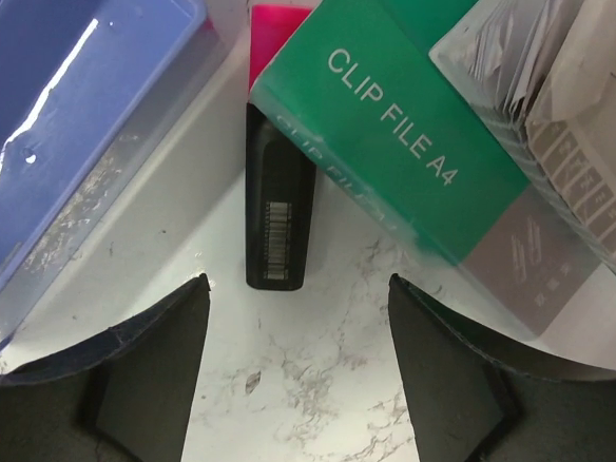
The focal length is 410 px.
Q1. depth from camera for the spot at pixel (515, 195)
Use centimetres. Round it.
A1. 13 centimetres

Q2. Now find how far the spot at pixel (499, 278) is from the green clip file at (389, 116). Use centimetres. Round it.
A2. 7 centimetres

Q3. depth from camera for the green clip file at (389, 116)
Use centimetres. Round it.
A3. 12 centimetres

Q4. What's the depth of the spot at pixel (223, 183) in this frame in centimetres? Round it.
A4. 17 centimetres

